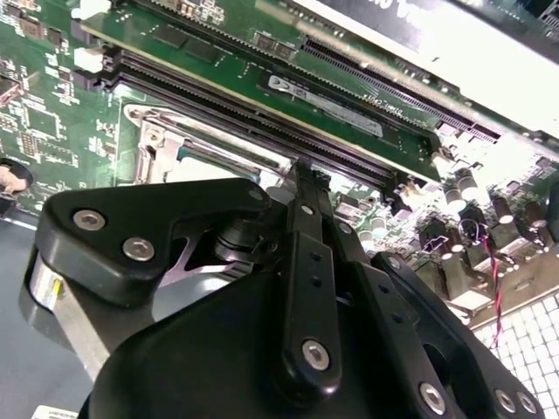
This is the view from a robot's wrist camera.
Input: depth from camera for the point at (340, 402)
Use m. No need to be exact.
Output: 0.06
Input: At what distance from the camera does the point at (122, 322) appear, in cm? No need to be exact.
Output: 7
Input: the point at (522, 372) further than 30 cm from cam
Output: no
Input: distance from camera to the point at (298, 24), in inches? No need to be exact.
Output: 5
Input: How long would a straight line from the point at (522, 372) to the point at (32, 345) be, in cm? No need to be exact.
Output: 25
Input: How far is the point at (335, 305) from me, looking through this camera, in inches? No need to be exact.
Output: 3
